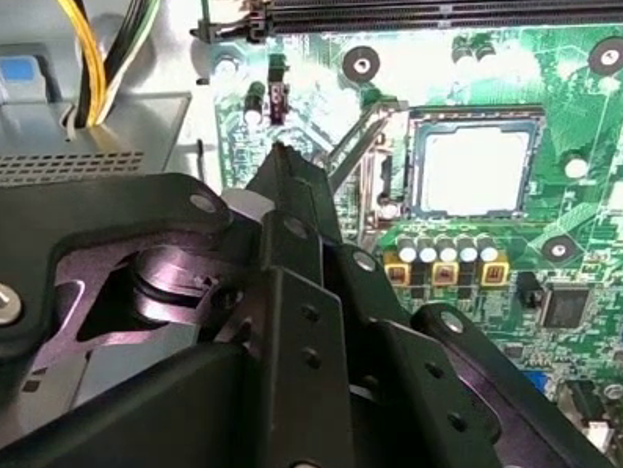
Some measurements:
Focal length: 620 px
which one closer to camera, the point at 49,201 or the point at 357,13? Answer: the point at 49,201
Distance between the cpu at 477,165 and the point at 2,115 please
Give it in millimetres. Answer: 167 mm
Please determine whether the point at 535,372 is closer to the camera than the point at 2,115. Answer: no
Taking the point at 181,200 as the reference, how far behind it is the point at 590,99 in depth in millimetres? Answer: 97 mm
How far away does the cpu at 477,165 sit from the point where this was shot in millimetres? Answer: 216 mm
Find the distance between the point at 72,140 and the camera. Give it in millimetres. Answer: 193 mm
